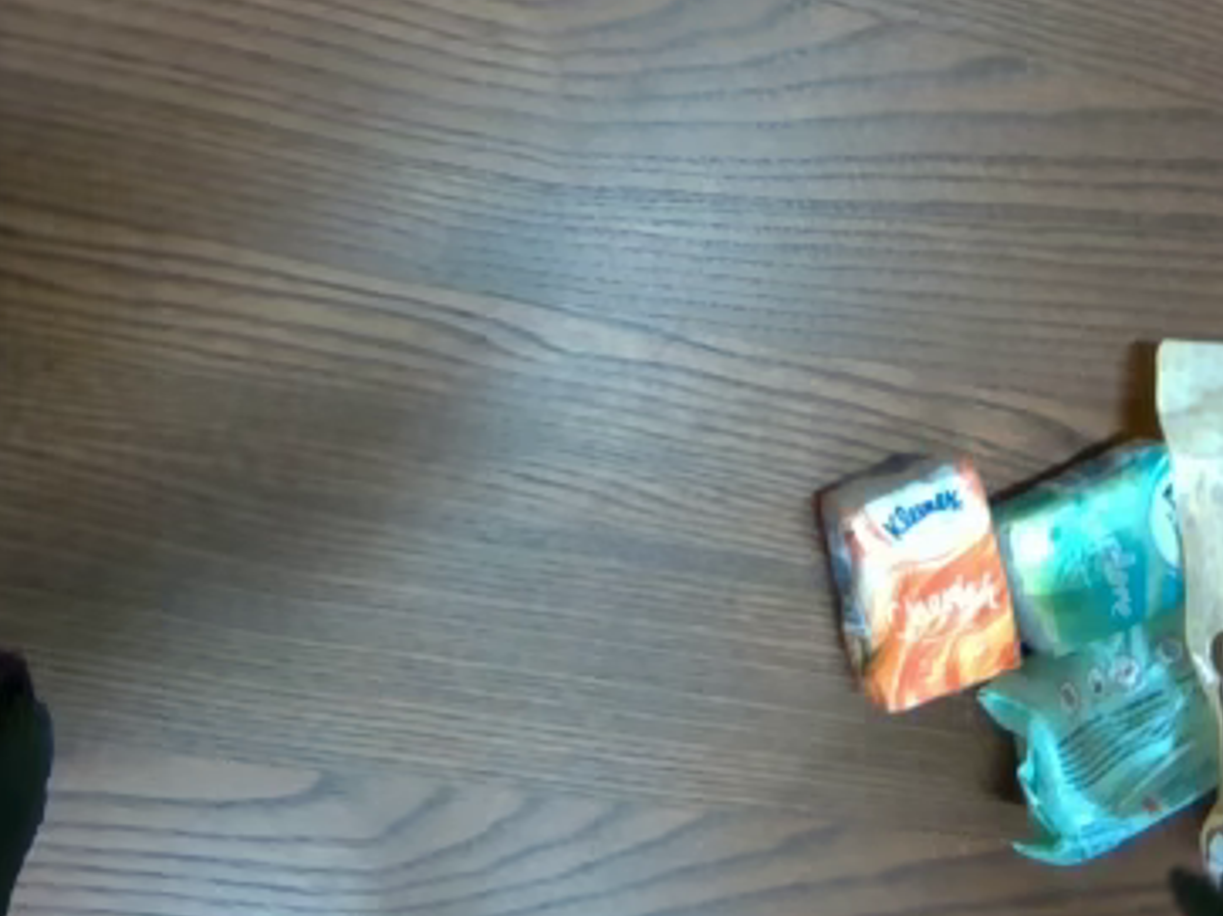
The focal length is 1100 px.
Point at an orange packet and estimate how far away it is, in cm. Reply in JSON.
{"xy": [907, 518], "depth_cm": 36.2}
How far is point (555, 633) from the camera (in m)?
0.369
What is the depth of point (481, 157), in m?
0.359
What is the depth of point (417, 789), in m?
0.362
